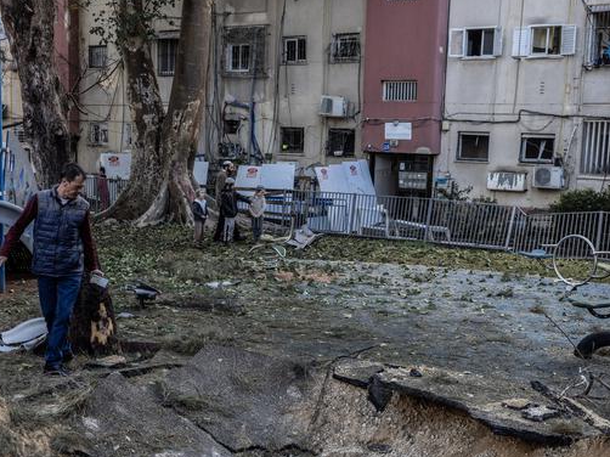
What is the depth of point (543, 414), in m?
6.355
